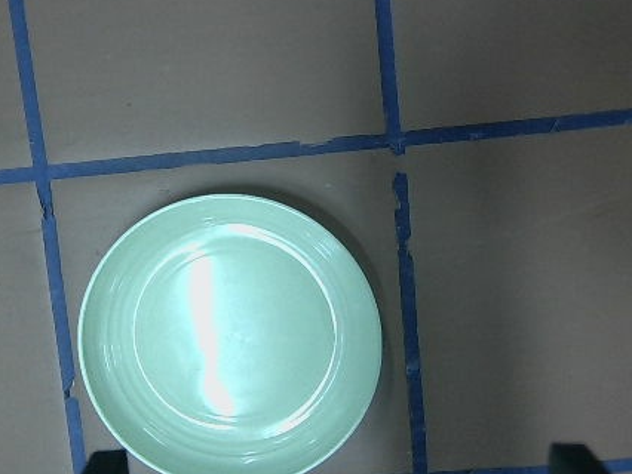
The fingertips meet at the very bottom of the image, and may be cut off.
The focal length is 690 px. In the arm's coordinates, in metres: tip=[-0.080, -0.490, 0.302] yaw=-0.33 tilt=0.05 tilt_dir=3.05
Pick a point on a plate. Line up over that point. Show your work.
Plate: at (233, 341)
Spot straight below the gripper: (319, 248)
Offset right in the image ≈ -0.060 m
Offset up in the image ≈ -0.067 m
Image right, in the arm's axes = (cos(yaw), sin(yaw)) = (cos(-0.33), sin(-0.33)) = (0.946, -0.324)
Image up, in the arm's axes = (-sin(yaw), cos(yaw)) = (0.324, 0.946)
Move = offset right × image right + offset up × image up = -0.060 × (0.946, -0.324) + (-0.067) × (0.324, 0.946) = (-0.078, -0.044) m
Target = tip + move = (-0.080, -0.490) + (-0.078, -0.044) = (-0.158, -0.534) m
Length of the move = √((-0.078)² + (-0.044)²) = 0.090 m
Already lined up (within 0.02 m)? 0.090 ≥ 0.02, so no
